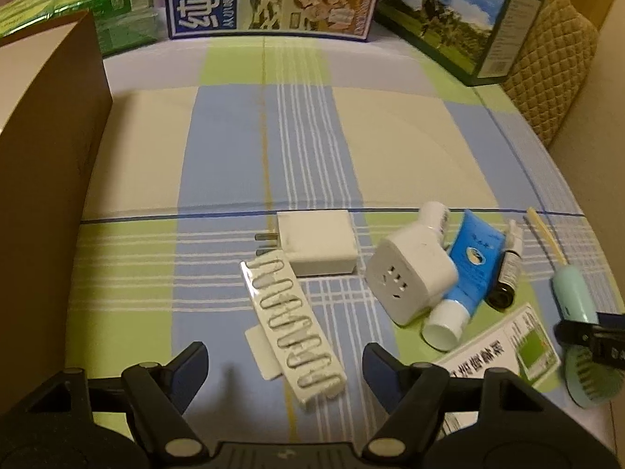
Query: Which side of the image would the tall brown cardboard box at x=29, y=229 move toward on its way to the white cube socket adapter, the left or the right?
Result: right
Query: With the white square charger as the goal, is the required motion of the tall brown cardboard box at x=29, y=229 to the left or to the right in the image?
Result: right
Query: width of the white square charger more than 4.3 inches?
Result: No
